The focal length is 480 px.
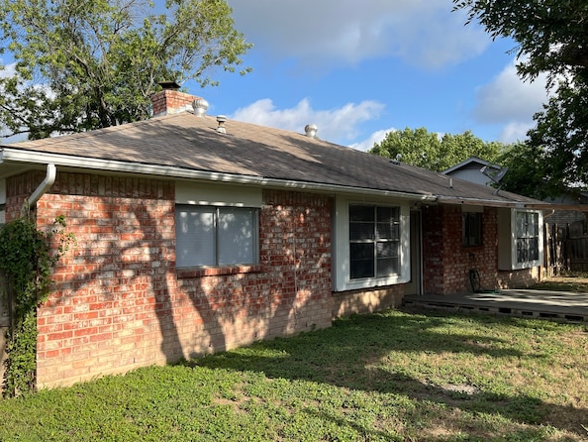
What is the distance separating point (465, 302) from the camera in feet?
36.6

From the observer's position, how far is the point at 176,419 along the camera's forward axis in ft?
15.3

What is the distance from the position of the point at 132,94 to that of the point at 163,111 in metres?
14.6

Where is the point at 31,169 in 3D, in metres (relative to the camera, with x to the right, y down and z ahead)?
(-3.29, -0.64, 5.89)

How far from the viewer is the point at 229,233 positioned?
769 centimetres

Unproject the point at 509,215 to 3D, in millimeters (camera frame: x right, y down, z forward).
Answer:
(6653, -167, 14803)

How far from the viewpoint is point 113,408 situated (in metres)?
4.93

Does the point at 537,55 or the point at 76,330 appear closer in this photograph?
the point at 76,330

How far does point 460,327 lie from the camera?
9.26 metres

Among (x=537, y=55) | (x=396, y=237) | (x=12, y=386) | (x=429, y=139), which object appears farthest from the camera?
(x=429, y=139)

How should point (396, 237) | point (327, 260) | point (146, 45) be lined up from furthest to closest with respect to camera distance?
point (146, 45) → point (396, 237) → point (327, 260)

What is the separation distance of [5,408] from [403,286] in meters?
9.12

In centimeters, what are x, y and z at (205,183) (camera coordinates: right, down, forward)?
(-135, -56, 721)

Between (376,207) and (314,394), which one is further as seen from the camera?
(376,207)

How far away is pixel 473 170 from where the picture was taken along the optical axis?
26108 millimetres

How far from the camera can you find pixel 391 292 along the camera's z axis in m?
11.4

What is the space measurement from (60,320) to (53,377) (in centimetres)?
65

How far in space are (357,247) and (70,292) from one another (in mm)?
5991

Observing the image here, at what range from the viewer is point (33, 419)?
469 cm

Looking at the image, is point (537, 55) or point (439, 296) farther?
point (439, 296)

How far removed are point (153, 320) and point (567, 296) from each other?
1093 cm

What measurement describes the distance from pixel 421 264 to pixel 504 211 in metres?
4.14

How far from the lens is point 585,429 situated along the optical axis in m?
4.41
